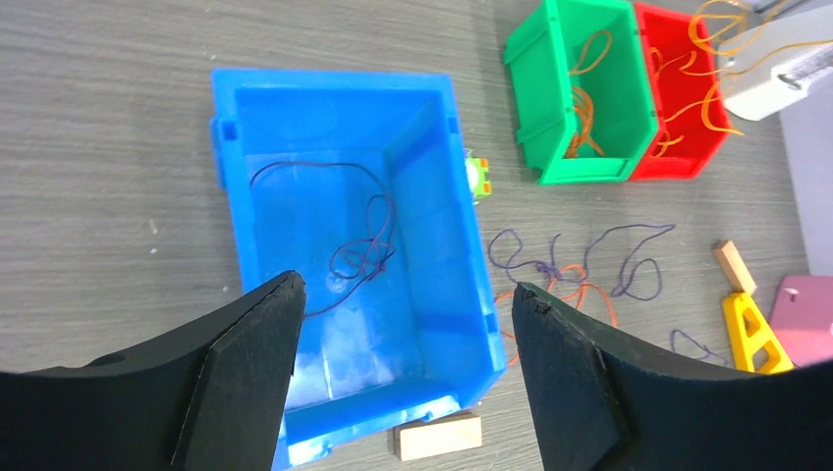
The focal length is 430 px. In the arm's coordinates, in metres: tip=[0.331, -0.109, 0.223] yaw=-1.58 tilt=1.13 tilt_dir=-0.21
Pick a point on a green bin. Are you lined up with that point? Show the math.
Green bin: pixel (545, 43)
Going straight down, the gripper lands at: (308, 311)
Offset right in the image ≈ 0.195 m
Offset up in the image ≈ 0.250 m
Image right, in the arm's axes = (cos(yaw), sin(yaw)) = (cos(-1.58), sin(-1.58)) = (-0.009, -1.000)
Image up, in the arm's axes = (-sin(yaw), cos(yaw)) = (1.000, -0.009)
Move = offset right * image right + offset up * image up = 0.195 * (-0.009, -1.000) + 0.250 * (1.000, -0.009) = (0.248, -0.197) m
New position = tip + move = (0.331, -0.109) + (0.248, -0.197) = (0.579, -0.306) m
Length of the move = sqrt(0.248^2 + (-0.197)^2) = 0.317 m
Lined up (within 0.02 m)? 0.317 >= 0.02, so no
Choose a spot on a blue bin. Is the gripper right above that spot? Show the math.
Blue bin: pixel (334, 137)
Going straight down, the gripper lands at: (308, 311)
Offset right in the image ≈ 0.007 m
Offset up in the image ≈ 0.135 m
Image right, in the arm's axes = (cos(yaw), sin(yaw)) = (cos(-1.58), sin(-1.58)) = (-0.009, -1.000)
Image up, in the arm's axes = (-sin(yaw), cos(yaw)) = (1.000, -0.009)
Move = offset right * image right + offset up * image up = 0.007 * (-0.009, -1.000) + 0.135 * (1.000, -0.009) = (0.135, -0.008) m
New position = tip + move = (0.331, -0.109) + (0.135, -0.008) = (0.466, -0.117) m
Length of the move = sqrt(0.135^2 + (-0.008)^2) = 0.135 m
Lined up (within 0.02 m)? 0.135 >= 0.02, so no
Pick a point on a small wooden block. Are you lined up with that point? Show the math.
Small wooden block: pixel (452, 434)
Going straight down, the gripper lands at: (308, 311)
Offset right in the image ≈ 0.122 m
Offset up in the image ≈ -0.101 m
Image right, in the arm's axes = (cos(yaw), sin(yaw)) = (cos(-1.58), sin(-1.58)) = (-0.009, -1.000)
Image up, in the arm's axes = (-sin(yaw), cos(yaw)) = (1.000, -0.009)
Move = offset right * image right + offset up * image up = 0.122 * (-0.009, -1.000) + (-0.101) * (1.000, -0.009) = (-0.102, -0.121) m
New position = tip + move = (0.331, -0.109) + (-0.102, -0.121) = (0.229, -0.230) m
Length of the move = sqrt((-0.102)^2 + (-0.121)^2) = 0.158 m
Lined up (within 0.02 m)? 0.158 >= 0.02, so no
